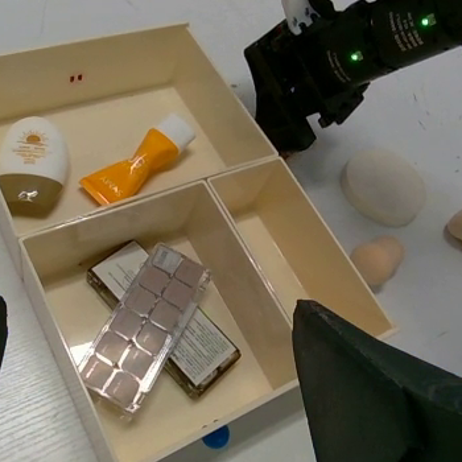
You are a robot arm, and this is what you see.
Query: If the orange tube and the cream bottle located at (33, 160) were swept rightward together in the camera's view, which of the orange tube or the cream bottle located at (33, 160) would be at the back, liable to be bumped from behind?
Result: the cream bottle
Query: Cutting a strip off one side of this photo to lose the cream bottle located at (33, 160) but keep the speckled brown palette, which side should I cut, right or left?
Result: left
